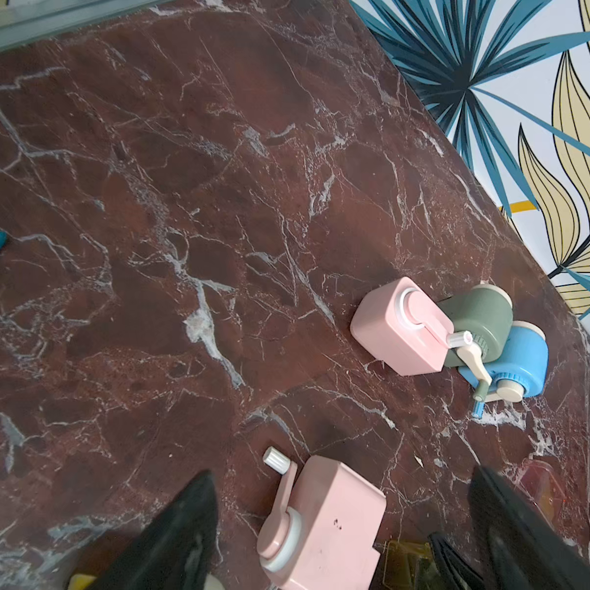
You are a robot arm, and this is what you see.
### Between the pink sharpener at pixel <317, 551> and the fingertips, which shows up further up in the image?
the fingertips

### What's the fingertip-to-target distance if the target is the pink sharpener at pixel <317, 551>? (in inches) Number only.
6

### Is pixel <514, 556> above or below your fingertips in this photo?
below

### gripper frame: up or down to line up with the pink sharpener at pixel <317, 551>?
down

